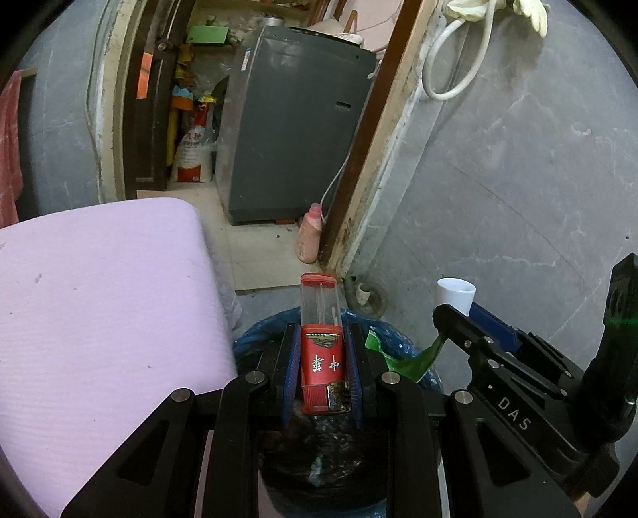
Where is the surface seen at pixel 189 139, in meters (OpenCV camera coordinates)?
(-0.710, -0.701, 1.057)

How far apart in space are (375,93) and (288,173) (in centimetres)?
48.4

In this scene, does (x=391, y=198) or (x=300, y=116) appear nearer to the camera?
(x=391, y=198)

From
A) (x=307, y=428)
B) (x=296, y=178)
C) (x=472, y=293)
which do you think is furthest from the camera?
(x=296, y=178)

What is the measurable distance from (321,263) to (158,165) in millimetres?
1002

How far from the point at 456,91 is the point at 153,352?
28.52 inches

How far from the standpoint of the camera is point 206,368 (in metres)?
0.111

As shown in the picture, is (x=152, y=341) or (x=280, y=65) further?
(x=280, y=65)

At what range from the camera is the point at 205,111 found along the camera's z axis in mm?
1030

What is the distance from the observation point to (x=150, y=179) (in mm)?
1019

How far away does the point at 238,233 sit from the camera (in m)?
0.991

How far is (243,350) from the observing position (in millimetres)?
244

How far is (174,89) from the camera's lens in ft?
2.640

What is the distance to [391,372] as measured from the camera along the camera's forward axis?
0.250 feet

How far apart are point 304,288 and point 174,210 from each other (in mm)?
169

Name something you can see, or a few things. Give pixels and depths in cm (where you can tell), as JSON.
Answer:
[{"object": "grey wall", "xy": [518, 179], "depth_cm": 38.2}, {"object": "pink-covered table", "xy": [100, 299]}, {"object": "trash bin", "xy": [259, 335], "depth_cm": 26.3}, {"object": "red lighter", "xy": [322, 351], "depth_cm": 10.8}, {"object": "grey appliance", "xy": [295, 128], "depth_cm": 81.2}, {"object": "pink bottle", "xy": [309, 235], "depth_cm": 89.5}]

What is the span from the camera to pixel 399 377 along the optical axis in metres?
0.074

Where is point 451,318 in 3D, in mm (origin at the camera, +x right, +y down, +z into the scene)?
(84, 32, 138)
